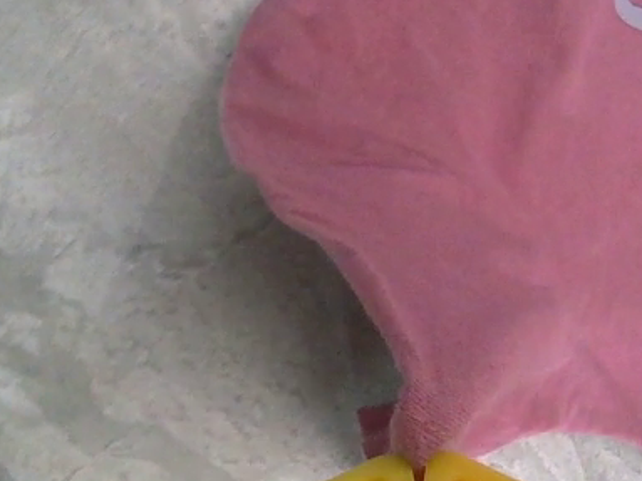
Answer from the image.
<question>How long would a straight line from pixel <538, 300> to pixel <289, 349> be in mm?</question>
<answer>99</answer>
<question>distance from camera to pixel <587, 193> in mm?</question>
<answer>270</answer>
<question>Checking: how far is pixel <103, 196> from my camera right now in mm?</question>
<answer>203</answer>
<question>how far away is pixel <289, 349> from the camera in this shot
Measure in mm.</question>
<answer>226</answer>
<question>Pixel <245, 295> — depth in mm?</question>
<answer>221</answer>
